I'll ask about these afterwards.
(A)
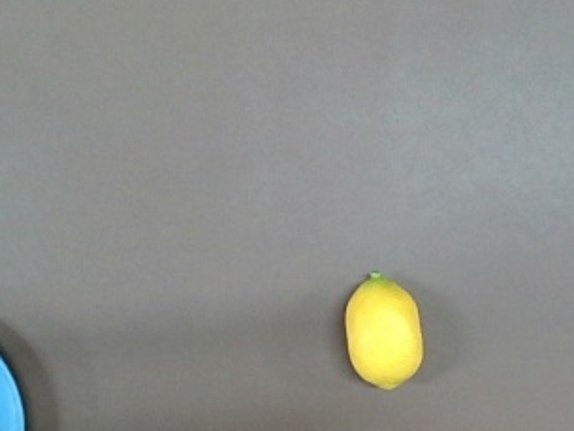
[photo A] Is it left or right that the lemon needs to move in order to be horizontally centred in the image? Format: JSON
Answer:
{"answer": "left"}
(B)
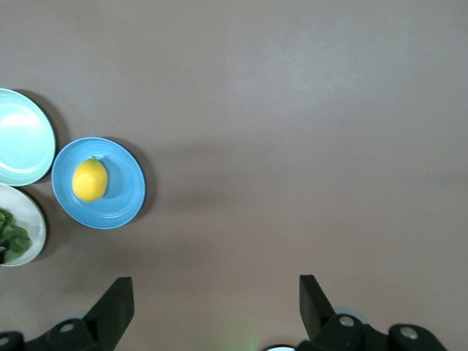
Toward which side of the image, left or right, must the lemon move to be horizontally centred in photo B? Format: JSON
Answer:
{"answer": "right"}
